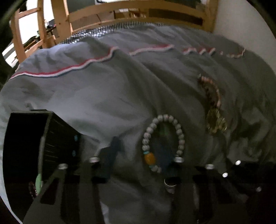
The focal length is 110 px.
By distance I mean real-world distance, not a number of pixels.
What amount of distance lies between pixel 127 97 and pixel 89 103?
60mm

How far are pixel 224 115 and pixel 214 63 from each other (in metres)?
0.155

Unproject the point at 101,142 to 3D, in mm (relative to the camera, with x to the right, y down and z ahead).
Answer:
(-45, 35, 125)

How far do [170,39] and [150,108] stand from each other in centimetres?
27.9

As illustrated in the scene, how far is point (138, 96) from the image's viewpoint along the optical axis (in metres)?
0.149

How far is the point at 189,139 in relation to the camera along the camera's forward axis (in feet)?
0.430

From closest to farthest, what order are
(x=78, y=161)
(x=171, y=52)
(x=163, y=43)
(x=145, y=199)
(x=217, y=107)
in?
(x=145, y=199) → (x=78, y=161) → (x=217, y=107) → (x=171, y=52) → (x=163, y=43)

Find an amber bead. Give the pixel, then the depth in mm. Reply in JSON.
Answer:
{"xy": [149, 158], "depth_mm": 115}

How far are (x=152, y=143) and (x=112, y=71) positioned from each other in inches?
5.46

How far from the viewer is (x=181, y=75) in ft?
0.545

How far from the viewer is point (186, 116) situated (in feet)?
0.453

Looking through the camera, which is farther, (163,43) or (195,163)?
(163,43)

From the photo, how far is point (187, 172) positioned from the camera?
63 mm

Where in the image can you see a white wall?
(241, 26)

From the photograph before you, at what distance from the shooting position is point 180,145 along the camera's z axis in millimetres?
127

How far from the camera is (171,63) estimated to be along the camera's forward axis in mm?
184

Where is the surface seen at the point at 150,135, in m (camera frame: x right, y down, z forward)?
(0.016, 0.025, 0.126)

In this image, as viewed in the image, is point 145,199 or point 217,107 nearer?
point 145,199

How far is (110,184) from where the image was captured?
9.6 cm

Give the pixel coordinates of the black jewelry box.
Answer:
[26,148]
